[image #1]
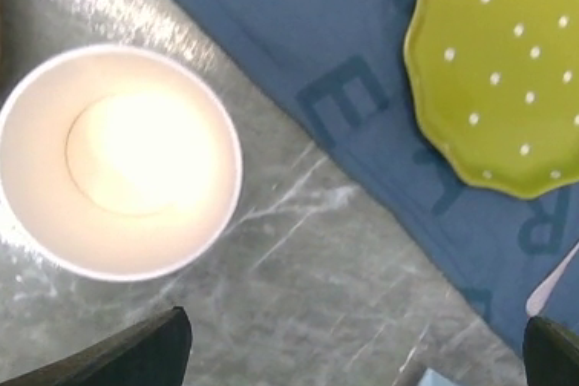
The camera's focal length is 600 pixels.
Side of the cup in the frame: left.
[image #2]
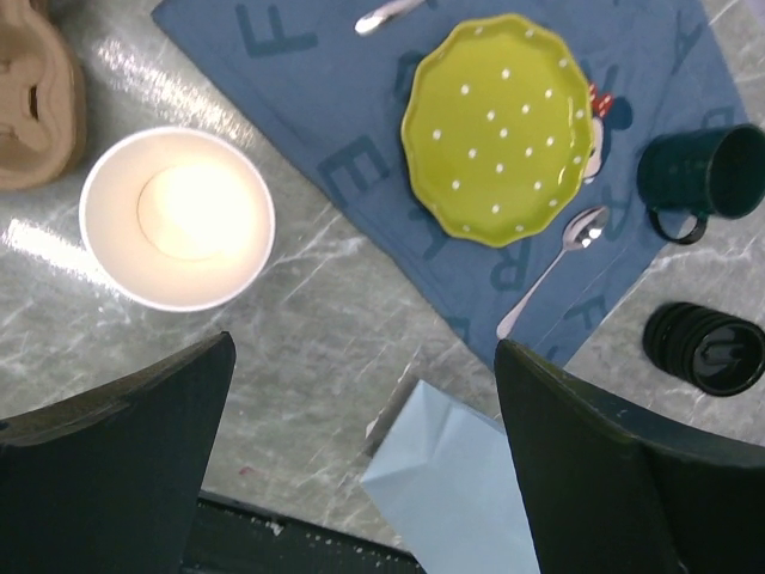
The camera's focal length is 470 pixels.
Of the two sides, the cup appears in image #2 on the left.
